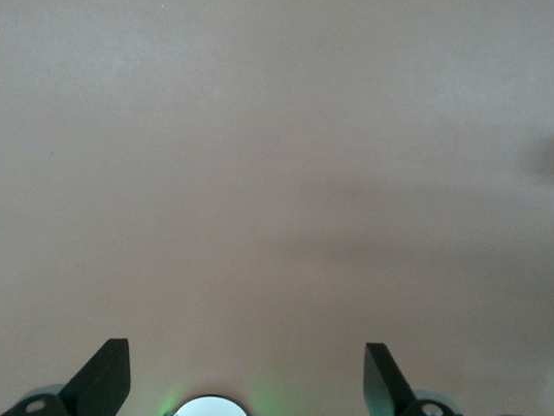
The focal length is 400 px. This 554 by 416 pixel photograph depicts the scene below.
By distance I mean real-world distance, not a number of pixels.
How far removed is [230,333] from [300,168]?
30.9cm

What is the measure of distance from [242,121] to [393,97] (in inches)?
9.13

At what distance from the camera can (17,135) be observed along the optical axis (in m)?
0.588

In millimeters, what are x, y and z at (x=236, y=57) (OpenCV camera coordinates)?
(-59, -219, 583)

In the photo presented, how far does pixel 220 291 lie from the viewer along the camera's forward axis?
2.194 ft

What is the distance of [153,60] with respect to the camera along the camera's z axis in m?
0.576

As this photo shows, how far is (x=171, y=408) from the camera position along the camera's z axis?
28.30 inches

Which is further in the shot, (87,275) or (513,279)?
(513,279)

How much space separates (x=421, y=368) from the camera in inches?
28.70

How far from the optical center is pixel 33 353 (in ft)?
2.215

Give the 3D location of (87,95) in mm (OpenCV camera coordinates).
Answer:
(-278, -165, 581)

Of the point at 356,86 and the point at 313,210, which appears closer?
the point at 356,86

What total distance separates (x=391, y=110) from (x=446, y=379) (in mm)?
503

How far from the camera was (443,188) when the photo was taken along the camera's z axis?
0.650 m

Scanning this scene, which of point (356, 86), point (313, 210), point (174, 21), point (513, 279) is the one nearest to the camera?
point (174, 21)

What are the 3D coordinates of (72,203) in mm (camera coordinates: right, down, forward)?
(-319, -6, 618)

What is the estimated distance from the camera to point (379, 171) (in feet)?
2.089

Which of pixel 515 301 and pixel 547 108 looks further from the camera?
pixel 515 301

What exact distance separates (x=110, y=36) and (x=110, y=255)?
331 millimetres

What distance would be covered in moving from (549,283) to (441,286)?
19.8 cm

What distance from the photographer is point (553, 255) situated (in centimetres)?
69.2

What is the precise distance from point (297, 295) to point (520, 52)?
0.514m

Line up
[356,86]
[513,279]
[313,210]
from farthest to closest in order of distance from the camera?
[513,279]
[313,210]
[356,86]
